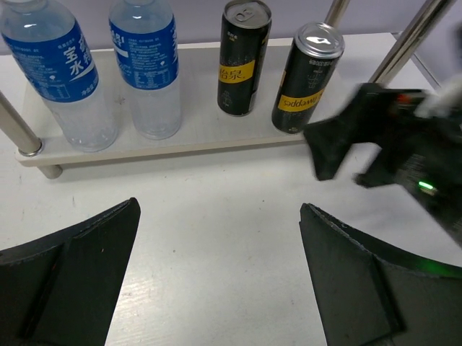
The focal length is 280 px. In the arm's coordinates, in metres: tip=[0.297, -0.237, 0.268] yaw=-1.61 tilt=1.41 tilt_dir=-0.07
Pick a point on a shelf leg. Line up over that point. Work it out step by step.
Shelf leg: at (13, 125)
Spot straight below the gripper: (196, 285)
Error right in the image ≈ -0.220 m
Error up in the image ≈ 0.142 m
Image right, in the arm's axes = (cos(yaw), sin(yaw)) = (cos(-1.61), sin(-1.61)) = (-0.039, -0.999)
Image up, in the arm's axes = (-sin(yaw), cos(yaw)) = (0.999, -0.039)
Move = error right × image right + error up × image up = -0.220 × (-0.039, -0.999) + 0.142 × (0.999, -0.039) = (0.150, 0.214) m
New position = tip + move = (0.297, -0.237) + (0.150, 0.214) = (0.447, -0.023) m
Length of the move = √(0.150² + 0.214²) = 0.261 m
Lined up before moving (within 0.02 m)? 0.261 ≥ 0.02, so no
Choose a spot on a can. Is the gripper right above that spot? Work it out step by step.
Can: at (246, 19)
Spot straight below the gripper: (196, 285)
Error right in the image ≈ 0.027 m
Error up in the image ≈ 0.237 m
Image right, in the arm's axes = (cos(yaw), sin(yaw)) = (cos(-1.61), sin(-1.61)) = (-0.039, -0.999)
Image up, in the arm's axes = (-sin(yaw), cos(yaw)) = (0.999, -0.039)
Move = error right × image right + error up × image up = 0.027 × (-0.039, -0.999) + 0.237 × (0.999, -0.039) = (0.236, -0.036) m
New position = tip + move = (0.297, -0.237) + (0.236, -0.036) = (0.533, -0.273) m
Length of the move = √(0.236² + (-0.036)²) = 0.239 m
Lined up (within 0.02 m)? 0.239 ≥ 0.02, so no
